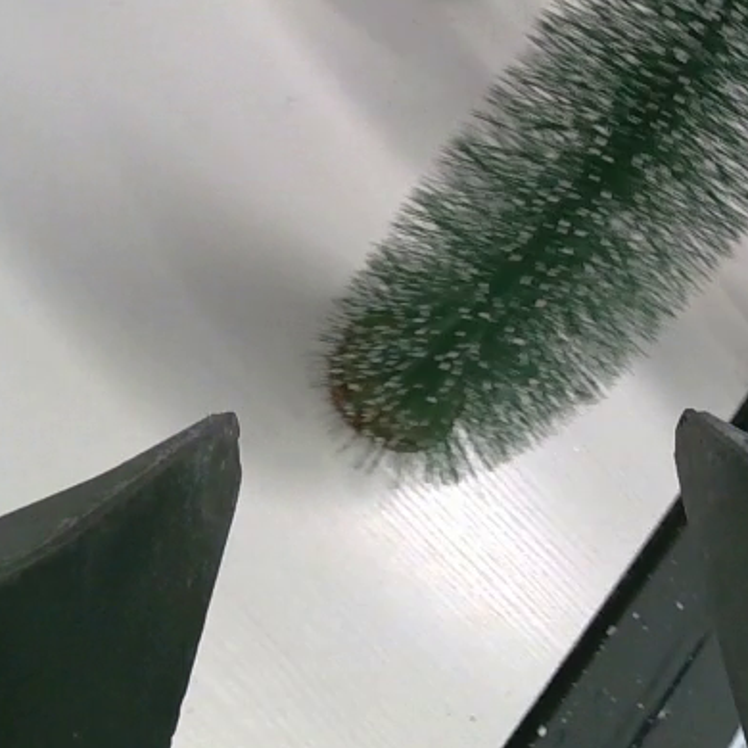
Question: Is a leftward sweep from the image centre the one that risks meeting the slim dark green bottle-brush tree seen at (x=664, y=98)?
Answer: No.

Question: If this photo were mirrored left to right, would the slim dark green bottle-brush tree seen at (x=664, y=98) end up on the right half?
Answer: No.

